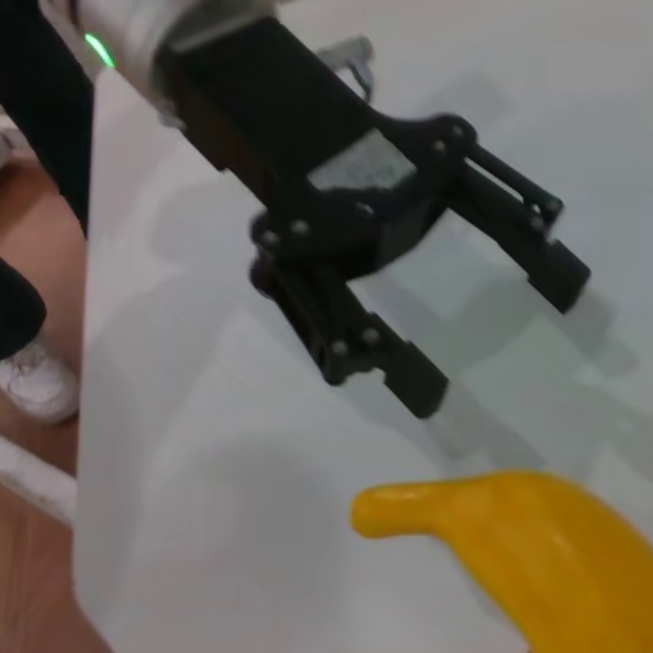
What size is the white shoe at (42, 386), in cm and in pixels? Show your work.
Physical size ≈ 13.3 cm
Endpoints: (13, 355), (69, 416)
Size in the image = sqrt((69 - 13)^2 + (416 - 355)^2) = 83 px
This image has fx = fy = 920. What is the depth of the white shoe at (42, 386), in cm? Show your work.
Depth = focal length * physical size / size in the image = 920 * 13.3 / 83 = 147.4 cm
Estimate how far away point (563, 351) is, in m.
0.40
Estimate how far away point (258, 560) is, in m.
0.37
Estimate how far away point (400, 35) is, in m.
0.59
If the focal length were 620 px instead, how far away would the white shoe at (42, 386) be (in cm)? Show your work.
Depth = focal length * physical size / size in the image = 620 * 13.3 / 83 = 99.3 cm
